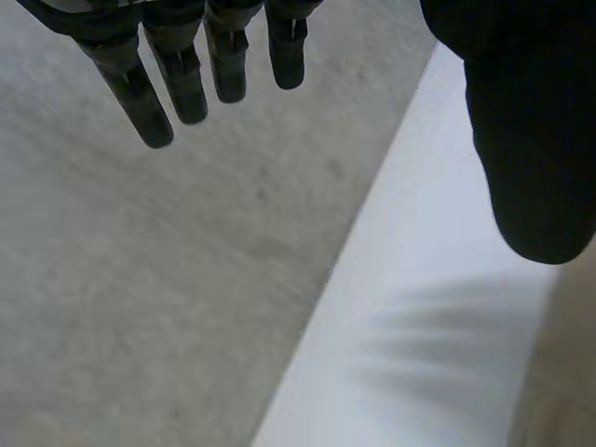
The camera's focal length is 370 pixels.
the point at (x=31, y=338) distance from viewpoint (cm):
41
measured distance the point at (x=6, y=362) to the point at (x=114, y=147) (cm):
29
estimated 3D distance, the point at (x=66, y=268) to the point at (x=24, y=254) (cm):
5
